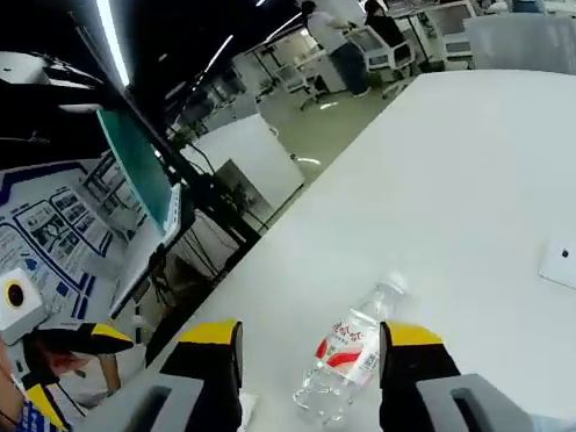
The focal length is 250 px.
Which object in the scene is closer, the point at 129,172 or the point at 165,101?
the point at 129,172

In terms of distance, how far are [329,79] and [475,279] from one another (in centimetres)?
432.8

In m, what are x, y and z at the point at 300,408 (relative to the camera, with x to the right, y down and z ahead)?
(0.009, 0.216, 0.212)

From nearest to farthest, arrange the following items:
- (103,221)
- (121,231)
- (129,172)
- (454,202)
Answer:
(454,202) → (129,172) → (103,221) → (121,231)

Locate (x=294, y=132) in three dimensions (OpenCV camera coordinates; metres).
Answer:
(0.084, -1.219, 3.460)

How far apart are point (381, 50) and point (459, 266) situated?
2652mm

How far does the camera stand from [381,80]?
9.279 feet

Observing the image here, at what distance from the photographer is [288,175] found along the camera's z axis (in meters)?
2.060

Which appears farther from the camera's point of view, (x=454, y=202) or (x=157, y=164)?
(x=157, y=164)

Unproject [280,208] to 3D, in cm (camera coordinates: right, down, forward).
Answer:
(-6.4, -6.4, 208.2)

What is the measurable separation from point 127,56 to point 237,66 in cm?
239.7

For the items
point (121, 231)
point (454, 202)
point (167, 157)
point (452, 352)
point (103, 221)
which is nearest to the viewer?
point (452, 352)

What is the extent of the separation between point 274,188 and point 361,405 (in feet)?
6.192

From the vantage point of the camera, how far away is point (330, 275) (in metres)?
0.330

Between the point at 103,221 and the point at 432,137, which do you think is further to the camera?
the point at 103,221

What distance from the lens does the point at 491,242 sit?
207mm

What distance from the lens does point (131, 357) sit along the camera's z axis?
0.713 meters

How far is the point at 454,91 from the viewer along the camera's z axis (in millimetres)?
462

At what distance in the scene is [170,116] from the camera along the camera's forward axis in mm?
4382

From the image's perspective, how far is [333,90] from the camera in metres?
3.860

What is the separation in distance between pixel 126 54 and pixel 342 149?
3.803m

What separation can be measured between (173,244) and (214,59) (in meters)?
5.246

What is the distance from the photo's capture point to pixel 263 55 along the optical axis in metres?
4.420
